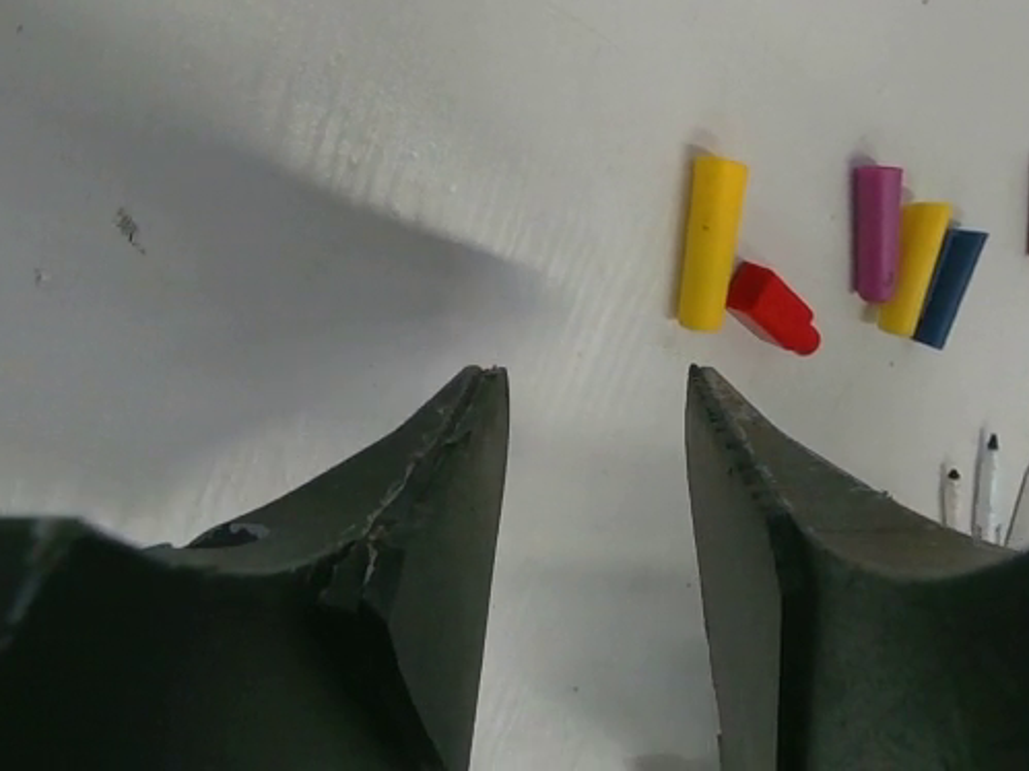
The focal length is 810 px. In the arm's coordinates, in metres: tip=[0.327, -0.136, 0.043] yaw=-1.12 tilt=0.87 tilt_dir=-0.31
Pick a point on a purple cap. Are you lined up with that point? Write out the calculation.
Purple cap: at (879, 227)
Where the gripper would land if lowered vertically: (511, 339)
Error right in the image ~ 0.117 m
Error up in the image ~ 0.010 m
Image right, in the arm's axes = (cos(yaw), sin(yaw)) = (cos(-1.12), sin(-1.12)) = (0.436, -0.900)
Image up, in the arm's axes = (-sin(yaw), cos(yaw)) = (0.900, 0.436)
Move = error right * image right + error up * image up = 0.117 * (0.436, -0.900) + 0.010 * (0.900, 0.436) = (0.060, -0.101) m
Target = tip + move = (0.327, -0.136) + (0.060, -0.101) = (0.387, -0.237) m
Distance to move = sqrt(0.060**2 + (-0.101)**2) = 0.117 m
Lined up (within 0.02 m)? 0.117 >= 0.02, so no
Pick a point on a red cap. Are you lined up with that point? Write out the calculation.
Red cap: at (770, 304)
Where the gripper would land if lowered vertically: (511, 339)
Error right in the image ~ 0.070 m
Error up in the image ~ -0.003 m
Image right, in the arm's axes = (cos(yaw), sin(yaw)) = (cos(-1.12), sin(-1.12)) = (0.436, -0.900)
Image up, in the arm's axes = (-sin(yaw), cos(yaw)) = (0.900, 0.436)
Move = error right * image right + error up * image up = 0.070 * (0.436, -0.900) + (-0.003) * (0.900, 0.436) = (0.028, -0.064) m
Target = tip + move = (0.327, -0.136) + (0.028, -0.064) = (0.355, -0.200) m
Distance to move = sqrt(0.028**2 + (-0.064)**2) = 0.070 m
Lined up (within 0.02 m)? 0.070 >= 0.02, so no
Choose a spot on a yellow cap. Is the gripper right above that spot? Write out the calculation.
Yellow cap: at (714, 240)
Where the gripper would land if lowered vertically: (511, 339)
Error right in the image ~ 0.050 m
Error up in the image ~ 0.016 m
Image right, in the arm's axes = (cos(yaw), sin(yaw)) = (cos(-1.12), sin(-1.12)) = (0.436, -0.900)
Image up, in the arm's axes = (-sin(yaw), cos(yaw)) = (0.900, 0.436)
Move = error right * image right + error up * image up = 0.050 * (0.436, -0.900) + 0.016 * (0.900, 0.436) = (0.036, -0.038) m
Target = tip + move = (0.327, -0.136) + (0.036, -0.038) = (0.363, -0.174) m
Distance to move = sqrt(0.036**2 + (-0.038)**2) = 0.052 m
Lined up (within 0.02 m)? 0.052 >= 0.02, so no
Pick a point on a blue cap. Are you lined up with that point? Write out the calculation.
Blue cap: at (951, 287)
Where the gripper would land if lowered vertically: (511, 339)
Error right in the image ~ 0.161 m
Error up in the image ~ -0.016 m (as if seen from straight overhead; perspective puts the point's pixel above the landing spot)
Image right, in the arm's axes = (cos(yaw), sin(yaw)) = (cos(-1.12), sin(-1.12)) = (0.436, -0.900)
Image up, in the arm's axes = (-sin(yaw), cos(yaw)) = (0.900, 0.436)
Move = error right * image right + error up * image up = 0.161 * (0.436, -0.900) + (-0.016) * (0.900, 0.436) = (0.056, -0.152) m
Target = tip + move = (0.327, -0.136) + (0.056, -0.152) = (0.383, -0.288) m
Distance to move = sqrt(0.056**2 + (-0.152)**2) = 0.162 m
Lined up (within 0.02 m)? 0.162 >= 0.02, so no
